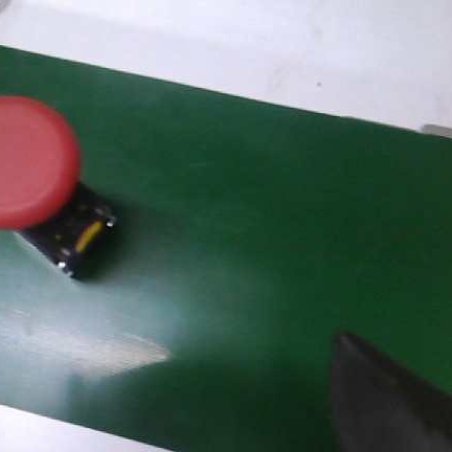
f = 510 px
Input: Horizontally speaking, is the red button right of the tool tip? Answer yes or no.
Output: no
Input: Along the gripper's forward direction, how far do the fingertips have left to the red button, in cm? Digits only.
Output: 4.2
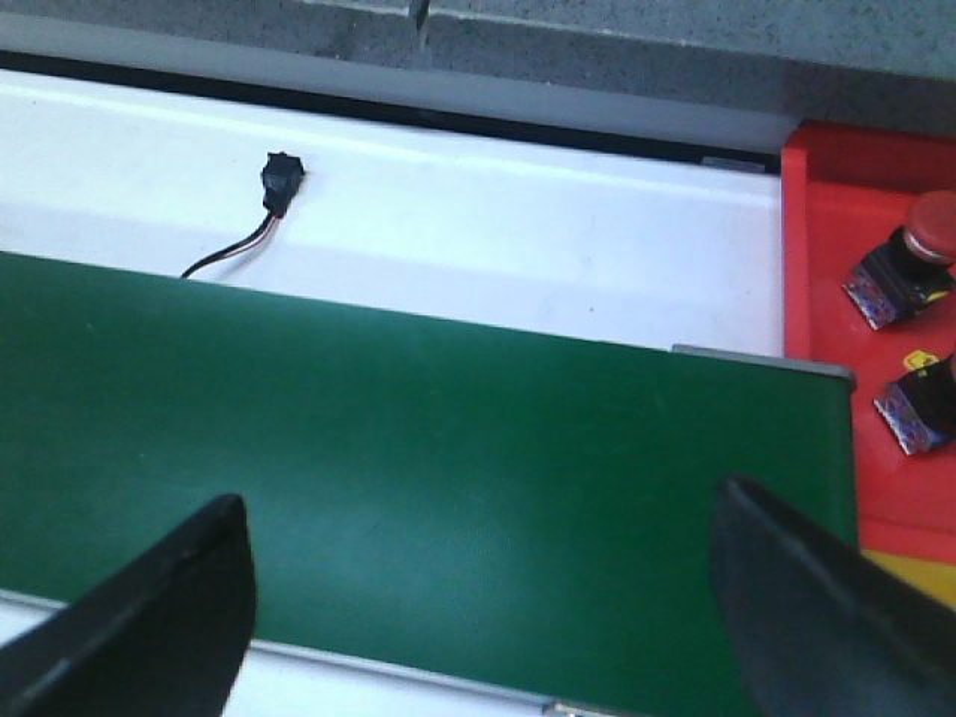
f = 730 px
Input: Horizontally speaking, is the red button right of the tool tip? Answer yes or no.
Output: yes
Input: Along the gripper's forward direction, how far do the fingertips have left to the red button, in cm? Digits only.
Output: 24.9
